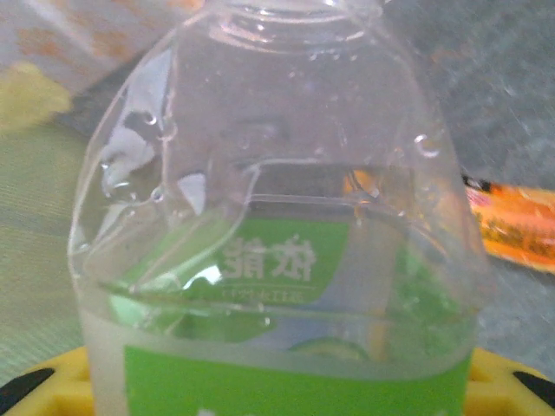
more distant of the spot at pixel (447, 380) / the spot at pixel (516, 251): spot at pixel (516, 251)
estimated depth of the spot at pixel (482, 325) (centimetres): 28.5
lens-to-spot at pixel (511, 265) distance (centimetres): 28.7
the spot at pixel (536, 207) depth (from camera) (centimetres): 24.0
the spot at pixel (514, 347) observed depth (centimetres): 27.3
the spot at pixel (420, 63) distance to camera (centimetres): 35.9
